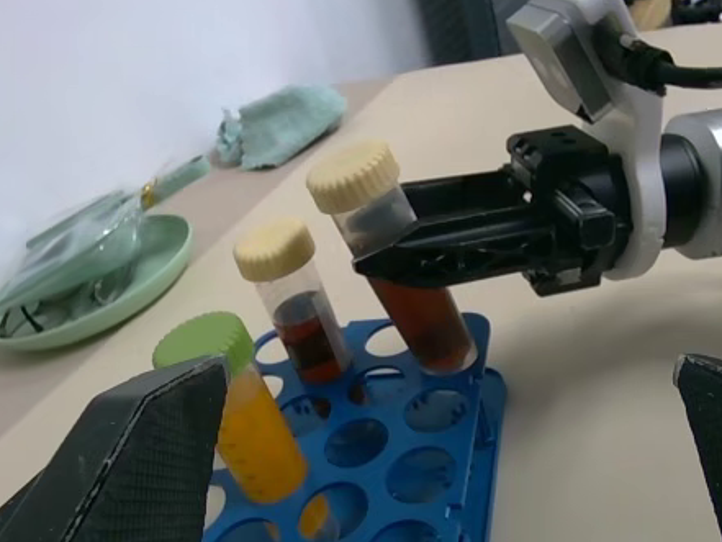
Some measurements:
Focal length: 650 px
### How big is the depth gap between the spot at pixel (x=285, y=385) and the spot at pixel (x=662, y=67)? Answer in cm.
10.7 centimetres.

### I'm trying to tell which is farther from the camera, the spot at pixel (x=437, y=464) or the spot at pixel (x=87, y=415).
The spot at pixel (x=437, y=464).

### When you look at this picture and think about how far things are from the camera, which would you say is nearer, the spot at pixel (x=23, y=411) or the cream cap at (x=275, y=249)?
The cream cap at (x=275, y=249).

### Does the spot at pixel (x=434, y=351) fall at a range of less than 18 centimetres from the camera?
No.

